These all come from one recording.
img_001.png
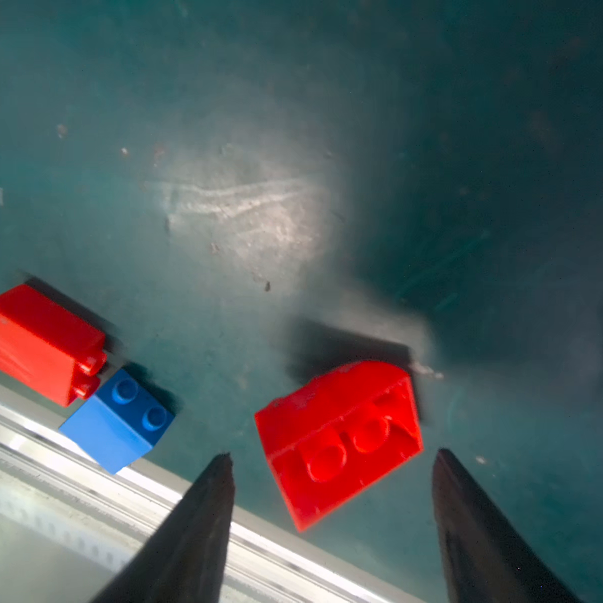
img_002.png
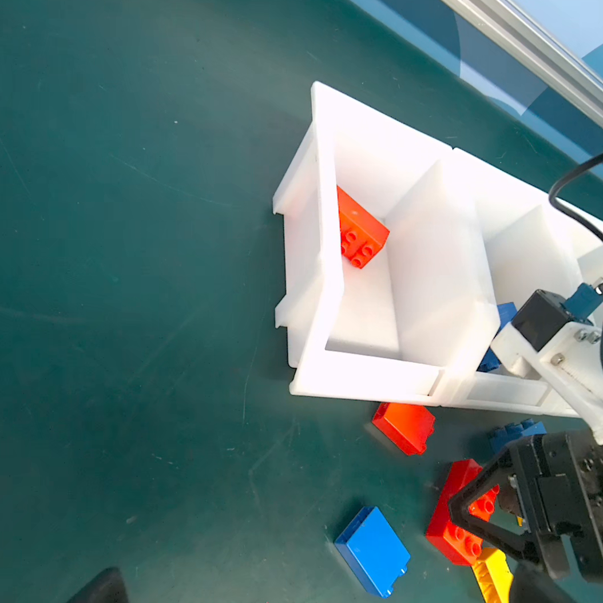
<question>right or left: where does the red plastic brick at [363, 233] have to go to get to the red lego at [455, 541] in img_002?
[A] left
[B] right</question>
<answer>B</answer>
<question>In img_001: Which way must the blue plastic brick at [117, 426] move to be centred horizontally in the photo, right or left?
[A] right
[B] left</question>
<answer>A</answer>
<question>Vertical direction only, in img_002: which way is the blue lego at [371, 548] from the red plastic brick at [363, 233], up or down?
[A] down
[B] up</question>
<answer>A</answer>
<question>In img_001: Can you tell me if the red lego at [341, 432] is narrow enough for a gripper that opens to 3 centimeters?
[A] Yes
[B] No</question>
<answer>B</answer>
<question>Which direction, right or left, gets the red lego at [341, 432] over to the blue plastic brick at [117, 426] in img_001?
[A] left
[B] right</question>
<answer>A</answer>
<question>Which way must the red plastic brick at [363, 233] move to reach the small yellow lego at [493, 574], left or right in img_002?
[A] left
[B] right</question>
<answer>B</answer>
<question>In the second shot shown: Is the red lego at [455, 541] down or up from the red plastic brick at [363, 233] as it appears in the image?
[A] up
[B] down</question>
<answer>B</answer>
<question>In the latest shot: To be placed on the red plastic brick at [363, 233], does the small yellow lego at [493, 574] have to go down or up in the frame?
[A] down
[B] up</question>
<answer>B</answer>
